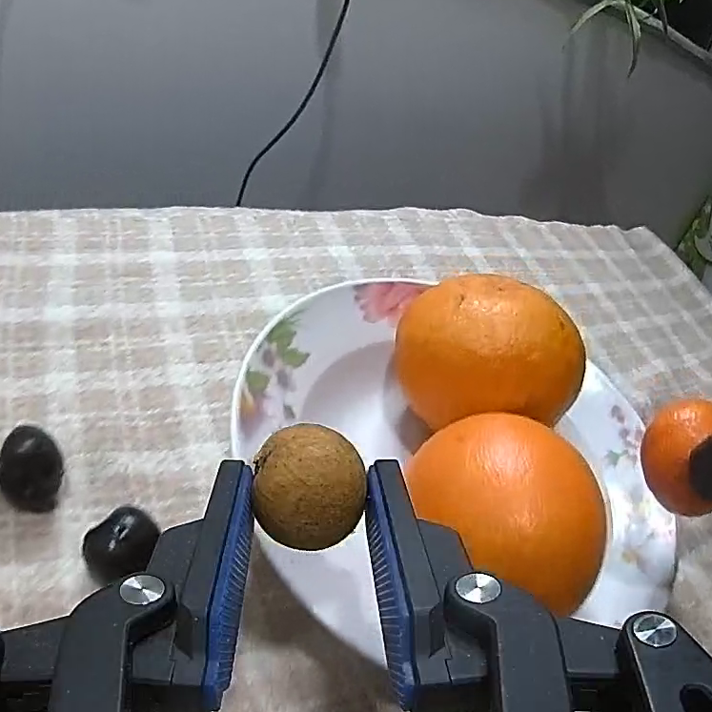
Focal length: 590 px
Is the white flowered plate located at (318, 362) farther from the camera than the small brown round fruit located at (308, 470)? Select farther if so, closer if not.
[A] closer
[B] farther
Answer: [B] farther
If someone slid the white flowered plate located at (318, 362) over to the small brown round fruit located at (308, 470), would it travel up or down in the frame?
[A] up
[B] down
Answer: [B] down
width of the small brown round fruit located at (308, 470) less than 1.9 inches?
[A] Yes
[B] No
Answer: [A] Yes
